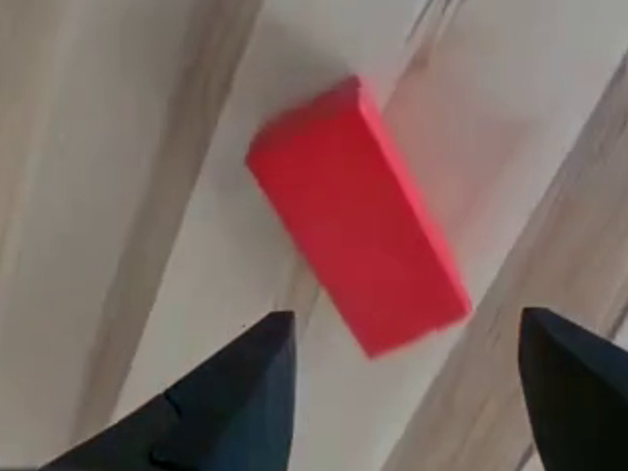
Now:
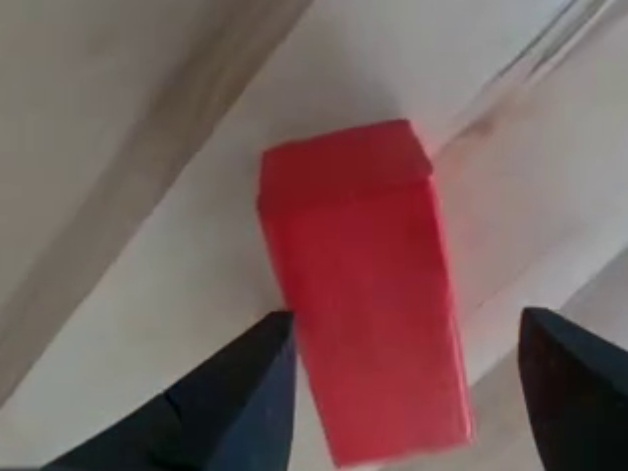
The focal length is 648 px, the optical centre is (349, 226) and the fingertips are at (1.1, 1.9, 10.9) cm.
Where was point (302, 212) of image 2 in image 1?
[286, 169]
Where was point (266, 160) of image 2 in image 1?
[258, 132]
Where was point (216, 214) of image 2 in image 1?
[235, 191]
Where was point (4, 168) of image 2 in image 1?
[84, 186]
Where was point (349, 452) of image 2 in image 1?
[377, 344]
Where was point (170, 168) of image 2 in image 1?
[195, 160]
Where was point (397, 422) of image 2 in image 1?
[411, 313]
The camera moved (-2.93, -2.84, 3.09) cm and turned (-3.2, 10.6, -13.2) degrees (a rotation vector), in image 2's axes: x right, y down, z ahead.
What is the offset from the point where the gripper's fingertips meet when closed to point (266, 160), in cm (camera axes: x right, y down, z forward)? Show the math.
Same point in image 1: (258, 132)
Lens distortion: small
Without the rotation = (258, 132) rotated by (3.2, -10.6, 13.2) degrees = (160, 57)
Shift in x = 160 - 266 = -106 px
Pixels from centre = 160 - 349 = -189 px
Depth = (focal length × move right - pixels from centre × move ahead) / shift = (648 × (-2.93) - (-189) × 3.09) / (-106) = (-1898.64 - (-584.01)) / (-106) = -1314.63 / (-106) = 12.4 cm
Right of the camera = (x - centre x) × depth / focal length = (266 - 349) × 12.4 / 648 = -1.6 cm
Down from the camera = (y - centre y) × depth / focal length = (160 - 226) × 12.4 / 648 = -1.3 cm
From the fingertips = (right, down, depth) - fingertips = (-1.6, -1.3, 12.4) - (1.1, 1.9, 10.9) = (-2.7, -3.2, 1.5) cm
Between the fingers? no
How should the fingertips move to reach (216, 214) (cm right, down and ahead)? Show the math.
Same point in image 1: (235, 191)
Lens distortion: small
Without the rotation = (235, 191) rotated by (3.2, -10.6, 13.2) degrees = (122, 111)
Shift in y = 111 - 214 = -103 px
Pixels from centre = 111 - 226 = -115 px
Depth = (focal length × move down - pixels from centre × move ahead) / shift = (648 × (-2.84) - (-115) × 3.09) / (-103) = (-1840.32 - (-355.35)) / (-103) = -1484.97 / (-103) = 14.4 cm
Right of the camera = (x - centre x) × depth / focal length = (216 - 349) × 14.4 / 648 = -3.0 cm
Down from the camera = (y - centre y) × depth / focal length = (214 - 226) × 14.4 / 648 = -0.3 cm
From the fingertips = (right, down, depth) - fingertips = (-3.0, -0.3, 14.4) - (1.1, 1.9, 10.9) = (-4.1, -2.2, 3.5) cm
Between the fingers? no
